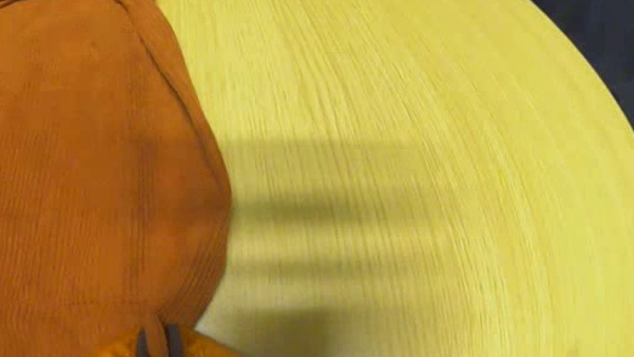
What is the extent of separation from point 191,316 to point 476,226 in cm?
14.4

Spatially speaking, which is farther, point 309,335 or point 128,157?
point 128,157

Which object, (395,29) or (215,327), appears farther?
(395,29)

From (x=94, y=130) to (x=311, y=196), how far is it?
0.113m

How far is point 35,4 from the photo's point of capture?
21.4 centimetres

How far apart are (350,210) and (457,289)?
6.8 centimetres

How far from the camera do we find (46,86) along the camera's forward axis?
174 mm

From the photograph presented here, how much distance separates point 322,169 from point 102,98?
0.123m

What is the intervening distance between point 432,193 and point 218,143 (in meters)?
0.112

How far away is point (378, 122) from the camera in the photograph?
0.210m

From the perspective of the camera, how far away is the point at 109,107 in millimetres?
178

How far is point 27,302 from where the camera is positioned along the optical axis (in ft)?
0.388

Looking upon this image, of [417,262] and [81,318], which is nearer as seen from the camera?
[81,318]

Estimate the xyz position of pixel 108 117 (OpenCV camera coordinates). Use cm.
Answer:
(-10.4, -3.6, 17.4)

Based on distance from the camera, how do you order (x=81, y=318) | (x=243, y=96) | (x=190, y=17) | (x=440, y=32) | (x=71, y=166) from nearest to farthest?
(x=81, y=318) → (x=71, y=166) → (x=243, y=96) → (x=190, y=17) → (x=440, y=32)

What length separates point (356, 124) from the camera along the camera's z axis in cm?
20.6

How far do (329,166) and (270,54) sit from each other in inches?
3.62

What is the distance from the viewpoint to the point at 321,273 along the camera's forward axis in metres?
0.159

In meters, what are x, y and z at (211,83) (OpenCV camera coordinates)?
(-0.056, -0.060, 0.204)

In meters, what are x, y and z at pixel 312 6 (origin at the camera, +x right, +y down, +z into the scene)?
(0.007, -0.140, 0.263)

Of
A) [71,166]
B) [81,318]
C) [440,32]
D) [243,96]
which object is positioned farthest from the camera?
[440,32]

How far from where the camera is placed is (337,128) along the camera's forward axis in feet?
0.664

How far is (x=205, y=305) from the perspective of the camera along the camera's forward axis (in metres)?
0.142
